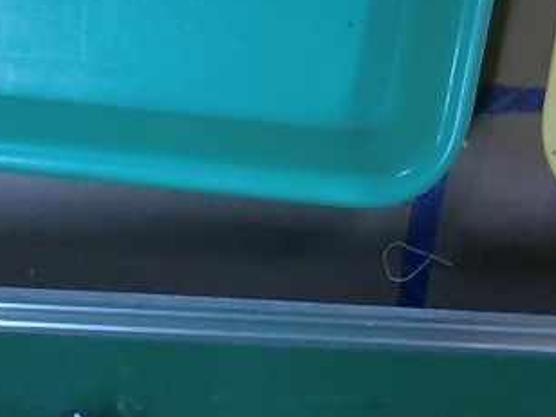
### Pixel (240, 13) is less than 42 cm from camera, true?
yep

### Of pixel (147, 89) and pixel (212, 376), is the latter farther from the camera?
nope

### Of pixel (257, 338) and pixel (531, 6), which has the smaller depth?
pixel (257, 338)

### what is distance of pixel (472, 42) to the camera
25.8 cm

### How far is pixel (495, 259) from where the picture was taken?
30.6 cm

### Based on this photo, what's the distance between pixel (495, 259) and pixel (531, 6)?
8.7 cm

